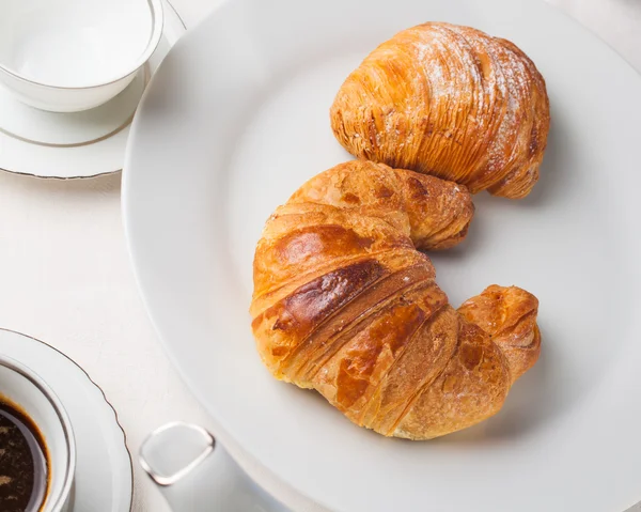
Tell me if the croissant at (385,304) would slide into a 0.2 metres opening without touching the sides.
yes

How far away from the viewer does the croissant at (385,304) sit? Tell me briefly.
Somewhere near 0.52 metres.

